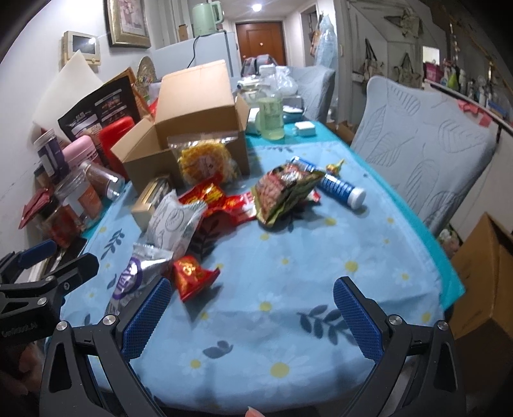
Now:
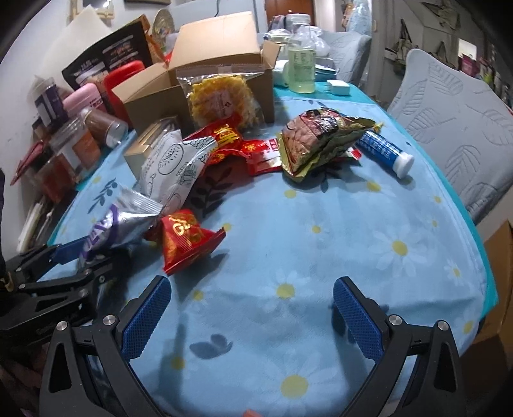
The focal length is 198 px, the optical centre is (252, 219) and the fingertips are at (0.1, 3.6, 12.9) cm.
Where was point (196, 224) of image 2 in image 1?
[198, 266]
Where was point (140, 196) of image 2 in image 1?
[153, 249]
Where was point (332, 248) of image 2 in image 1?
[297, 273]
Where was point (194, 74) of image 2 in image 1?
[182, 140]
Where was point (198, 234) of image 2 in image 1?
[201, 273]
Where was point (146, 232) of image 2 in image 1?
[162, 274]
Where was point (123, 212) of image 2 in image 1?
[144, 261]
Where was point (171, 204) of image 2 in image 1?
[178, 252]
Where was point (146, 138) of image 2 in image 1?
[147, 196]
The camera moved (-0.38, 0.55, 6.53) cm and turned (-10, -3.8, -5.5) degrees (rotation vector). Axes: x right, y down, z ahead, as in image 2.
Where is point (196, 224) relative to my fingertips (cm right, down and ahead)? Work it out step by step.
Same point in image 1: (198, 266)
Lens distortion: too large to triangulate
Depth ≈ 14.5 cm
Right of the camera = (x - centre x) · depth / focal length = (196 - 252) · 14.5 / 198 = -4.1 cm
Down from the camera = (y - centre y) · depth / focal length = (224 - 219) · 14.5 / 198 = 0.4 cm
From the fingertips = (right, down, depth) - fingertips = (-4.1, 0.4, 14.5) - (0.1, 3.6, 12.9) = (-4.2, -3.2, 1.6) cm
Is that point where the fingertips would close? no
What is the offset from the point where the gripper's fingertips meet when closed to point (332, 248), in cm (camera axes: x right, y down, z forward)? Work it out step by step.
Same point in image 1: (297, 273)
Lens distortion: too large to triangulate
Depth ≈ 14.4 cm
Right of the camera ≈ 6.2 cm
Down from the camera ≈ 2.3 cm
From the fingertips = (right, down, depth) - fingertips = (6.2, 2.3, 14.4) - (0.1, 3.6, 12.9) = (6.1, -1.3, 1.5) cm
Is that point where the fingertips would close? no
